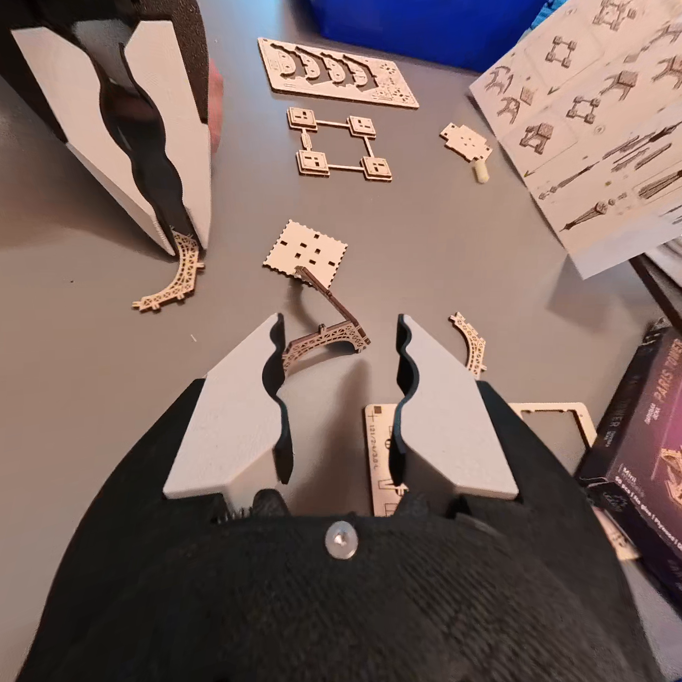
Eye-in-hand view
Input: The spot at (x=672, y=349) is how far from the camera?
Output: Its depth is about 23 centimeters.
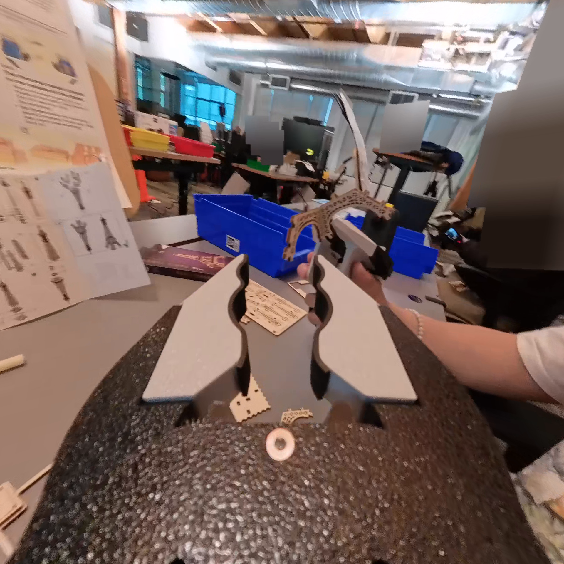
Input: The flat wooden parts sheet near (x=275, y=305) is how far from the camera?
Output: Its depth is about 41 centimeters.
